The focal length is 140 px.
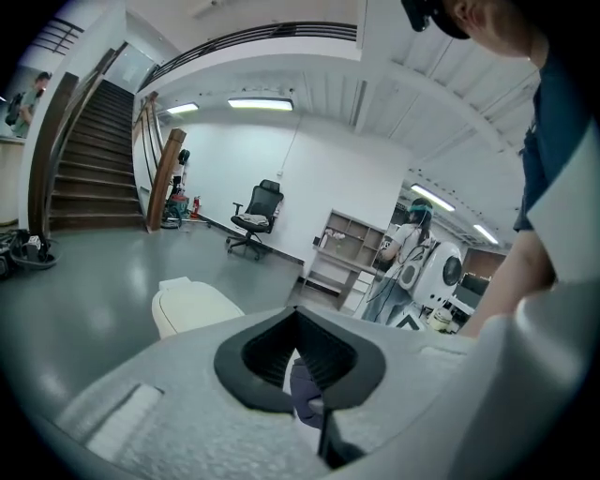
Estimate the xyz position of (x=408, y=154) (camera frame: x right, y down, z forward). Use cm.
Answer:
(190.1, -143.4, 183.8)

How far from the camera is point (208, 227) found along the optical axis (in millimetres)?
2382

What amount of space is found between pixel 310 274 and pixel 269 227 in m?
0.984

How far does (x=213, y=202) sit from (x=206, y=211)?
242 millimetres

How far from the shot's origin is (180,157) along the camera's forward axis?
6.802 ft

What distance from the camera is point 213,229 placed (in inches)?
94.87

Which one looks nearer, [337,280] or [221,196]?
[337,280]

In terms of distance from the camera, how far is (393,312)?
918 mm

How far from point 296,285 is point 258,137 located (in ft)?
9.025

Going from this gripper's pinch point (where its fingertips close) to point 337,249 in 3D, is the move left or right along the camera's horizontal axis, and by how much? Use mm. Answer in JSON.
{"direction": "right", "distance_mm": 610}

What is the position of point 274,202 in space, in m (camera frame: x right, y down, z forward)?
(-0.362, -0.565, 2.220)

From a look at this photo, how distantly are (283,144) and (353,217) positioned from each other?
1729mm

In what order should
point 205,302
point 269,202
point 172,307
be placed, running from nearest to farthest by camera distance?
point 172,307
point 205,302
point 269,202

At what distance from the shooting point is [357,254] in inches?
79.68

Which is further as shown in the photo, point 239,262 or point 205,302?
point 239,262

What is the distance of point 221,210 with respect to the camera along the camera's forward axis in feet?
8.373

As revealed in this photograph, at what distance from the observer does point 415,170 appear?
7.593 ft

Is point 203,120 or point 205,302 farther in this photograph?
point 203,120

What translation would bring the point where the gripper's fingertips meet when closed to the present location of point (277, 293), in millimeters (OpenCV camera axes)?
(-193, 497, 1222)

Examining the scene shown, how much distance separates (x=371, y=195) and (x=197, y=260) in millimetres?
2493

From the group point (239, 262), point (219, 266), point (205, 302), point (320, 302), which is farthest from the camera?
point (320, 302)

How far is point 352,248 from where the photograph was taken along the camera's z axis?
2.073 metres

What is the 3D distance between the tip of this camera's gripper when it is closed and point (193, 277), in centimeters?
129.6

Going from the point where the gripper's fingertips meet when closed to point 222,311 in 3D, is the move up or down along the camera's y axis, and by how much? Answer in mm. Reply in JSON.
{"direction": "down", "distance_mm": 168}

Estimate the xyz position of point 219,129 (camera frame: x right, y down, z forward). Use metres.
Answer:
(-1.693, -2.390, 2.443)

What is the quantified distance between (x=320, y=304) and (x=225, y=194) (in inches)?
99.97

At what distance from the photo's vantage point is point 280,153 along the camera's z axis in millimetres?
2245
